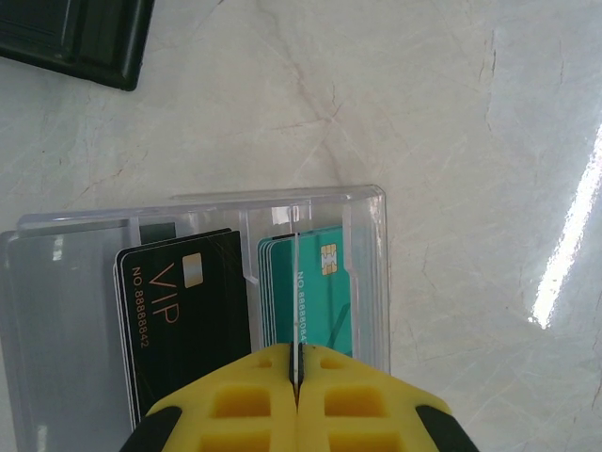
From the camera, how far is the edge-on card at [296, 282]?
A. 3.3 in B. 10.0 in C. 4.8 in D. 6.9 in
C. 4.8 in
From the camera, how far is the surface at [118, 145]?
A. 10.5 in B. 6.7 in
B. 6.7 in
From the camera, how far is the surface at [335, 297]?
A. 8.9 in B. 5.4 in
B. 5.4 in
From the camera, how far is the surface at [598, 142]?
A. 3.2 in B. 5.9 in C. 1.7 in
B. 5.9 in
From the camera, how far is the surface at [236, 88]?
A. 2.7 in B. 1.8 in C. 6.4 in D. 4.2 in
C. 6.4 in
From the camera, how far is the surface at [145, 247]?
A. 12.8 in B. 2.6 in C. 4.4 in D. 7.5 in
C. 4.4 in
